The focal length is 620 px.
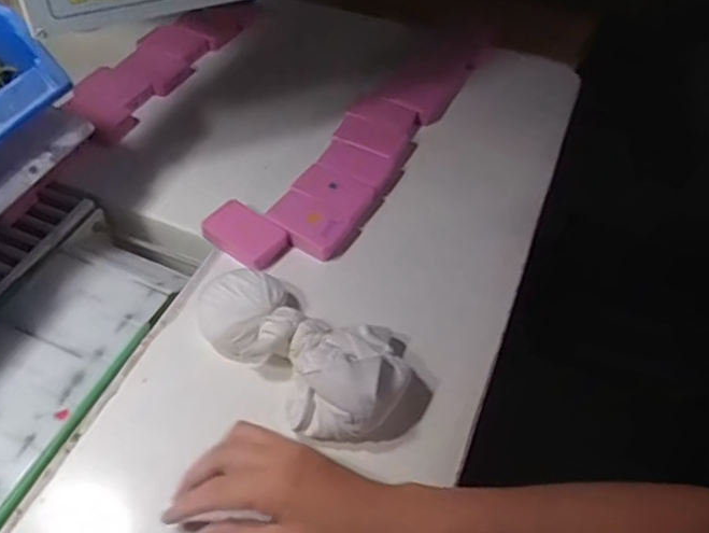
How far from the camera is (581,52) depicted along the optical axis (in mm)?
1002

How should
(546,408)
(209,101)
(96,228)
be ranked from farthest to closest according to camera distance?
(546,408) → (209,101) → (96,228)

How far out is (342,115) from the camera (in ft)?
2.195

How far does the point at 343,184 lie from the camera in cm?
59.3

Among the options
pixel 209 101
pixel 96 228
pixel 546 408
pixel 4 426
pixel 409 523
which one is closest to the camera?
pixel 409 523

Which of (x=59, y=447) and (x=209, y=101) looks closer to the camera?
(x=59, y=447)

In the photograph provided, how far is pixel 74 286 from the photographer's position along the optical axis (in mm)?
505

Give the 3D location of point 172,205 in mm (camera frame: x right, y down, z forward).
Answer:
(-176, -59, 593)

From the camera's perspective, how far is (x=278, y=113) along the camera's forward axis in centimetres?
68.8

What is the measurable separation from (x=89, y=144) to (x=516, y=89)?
0.480m

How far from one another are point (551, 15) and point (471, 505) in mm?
777

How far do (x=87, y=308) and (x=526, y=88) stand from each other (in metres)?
0.542

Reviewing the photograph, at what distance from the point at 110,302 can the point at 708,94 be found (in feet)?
2.849

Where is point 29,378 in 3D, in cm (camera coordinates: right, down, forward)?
(-24.2, 8.3, 44.6)

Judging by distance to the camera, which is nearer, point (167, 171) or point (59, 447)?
point (59, 447)

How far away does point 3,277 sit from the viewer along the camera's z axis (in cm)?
51.5

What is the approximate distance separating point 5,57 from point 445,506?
455 mm

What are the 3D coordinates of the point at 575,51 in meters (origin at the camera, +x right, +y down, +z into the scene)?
(0.341, -0.335, 1.006)

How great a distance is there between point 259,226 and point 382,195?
0.410 ft

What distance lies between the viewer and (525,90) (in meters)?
0.745

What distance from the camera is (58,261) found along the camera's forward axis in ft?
1.723

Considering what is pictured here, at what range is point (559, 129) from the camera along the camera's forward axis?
0.740m

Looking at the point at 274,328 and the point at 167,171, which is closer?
the point at 274,328
